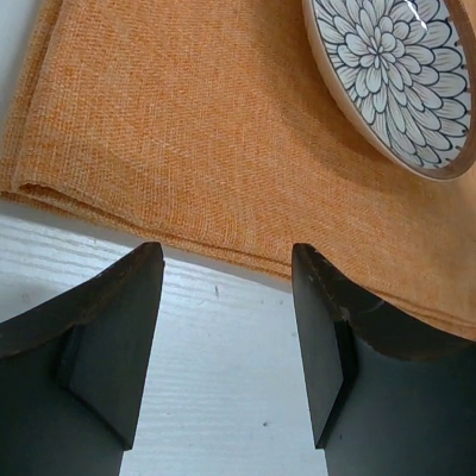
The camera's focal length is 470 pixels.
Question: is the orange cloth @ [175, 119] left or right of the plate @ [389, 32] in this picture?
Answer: left

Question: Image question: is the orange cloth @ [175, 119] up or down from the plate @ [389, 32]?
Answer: down

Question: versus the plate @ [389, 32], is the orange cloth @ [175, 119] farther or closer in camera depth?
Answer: closer

